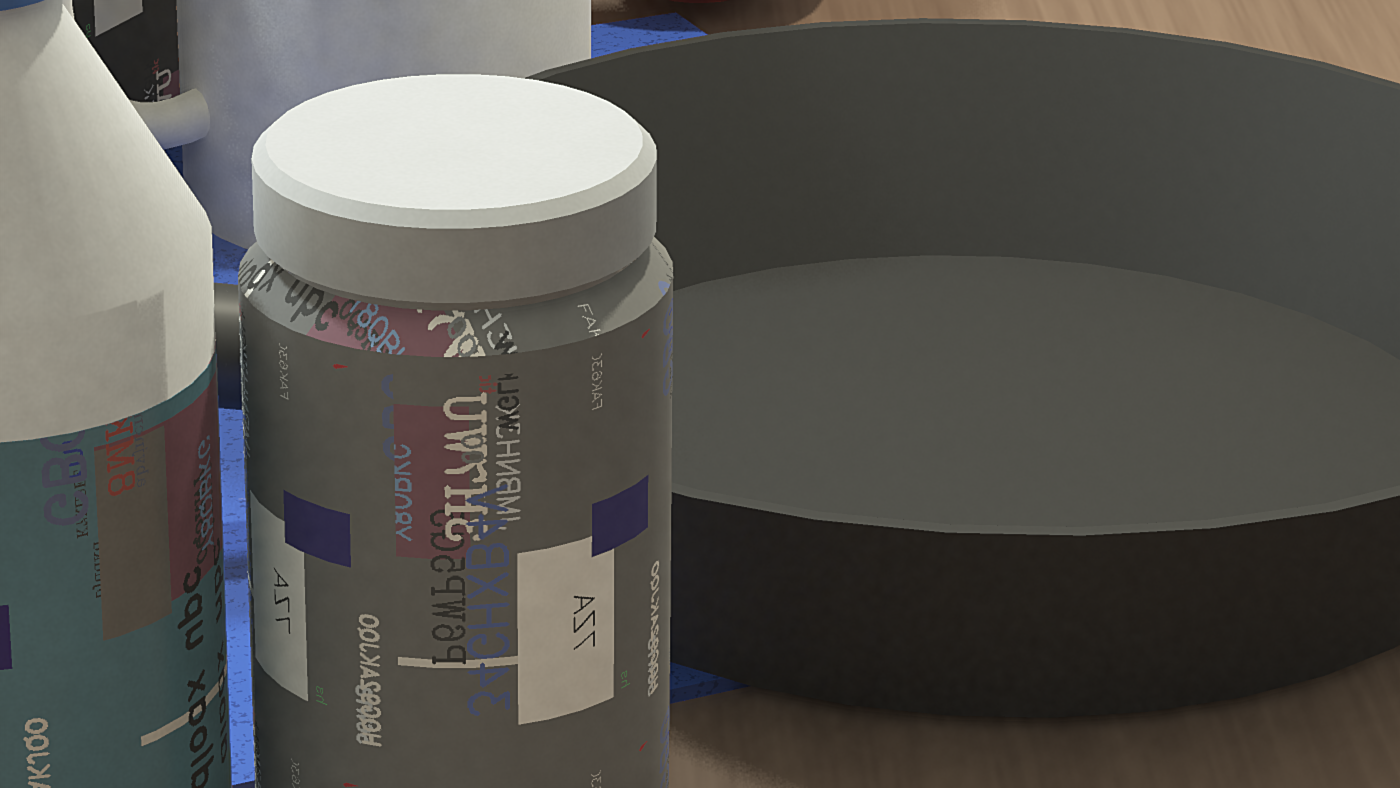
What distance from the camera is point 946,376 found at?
864 millimetres

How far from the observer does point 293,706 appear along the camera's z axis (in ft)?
2.167

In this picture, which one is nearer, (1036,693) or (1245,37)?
(1036,693)

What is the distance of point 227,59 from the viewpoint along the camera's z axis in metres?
0.914

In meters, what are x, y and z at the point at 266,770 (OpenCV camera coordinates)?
(-0.064, 0.056, 0.673)

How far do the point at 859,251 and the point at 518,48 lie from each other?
8.0 cm

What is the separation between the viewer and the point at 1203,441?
2.750ft

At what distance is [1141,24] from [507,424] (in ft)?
1.519

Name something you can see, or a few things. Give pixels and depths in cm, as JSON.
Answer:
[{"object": "pan", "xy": [1019, 361], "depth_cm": 87.1}]

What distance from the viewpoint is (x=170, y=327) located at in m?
0.621

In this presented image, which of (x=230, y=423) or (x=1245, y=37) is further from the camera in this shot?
(x=1245, y=37)

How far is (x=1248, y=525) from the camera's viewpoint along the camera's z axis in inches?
28.08

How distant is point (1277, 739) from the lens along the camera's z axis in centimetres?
74.8

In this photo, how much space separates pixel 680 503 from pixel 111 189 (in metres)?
0.139

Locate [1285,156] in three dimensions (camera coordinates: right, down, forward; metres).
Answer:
(0.116, -0.047, 0.903)

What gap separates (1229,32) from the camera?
1.062m

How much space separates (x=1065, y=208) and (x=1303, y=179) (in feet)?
0.162

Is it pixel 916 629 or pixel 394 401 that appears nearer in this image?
pixel 394 401
